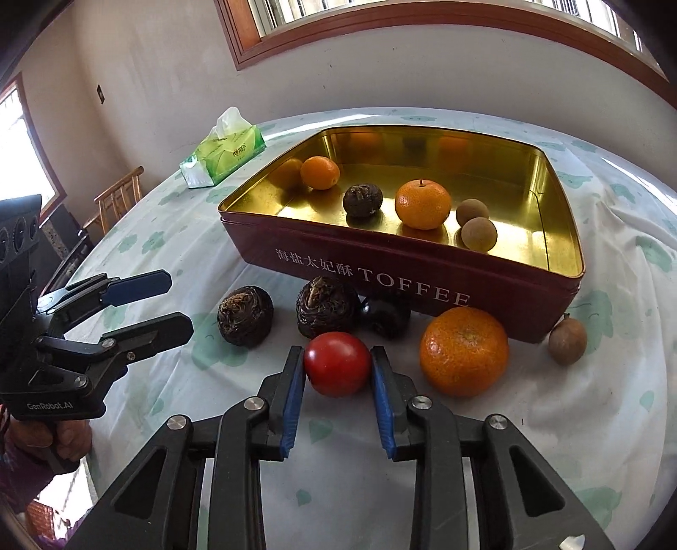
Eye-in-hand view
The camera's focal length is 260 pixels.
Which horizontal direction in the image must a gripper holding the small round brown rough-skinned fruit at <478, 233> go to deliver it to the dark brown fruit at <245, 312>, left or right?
Left
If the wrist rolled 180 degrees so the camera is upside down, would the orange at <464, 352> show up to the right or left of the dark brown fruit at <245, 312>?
Left
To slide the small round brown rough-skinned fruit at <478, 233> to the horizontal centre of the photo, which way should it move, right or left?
Left
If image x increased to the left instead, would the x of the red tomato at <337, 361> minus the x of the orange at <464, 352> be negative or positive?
Positive
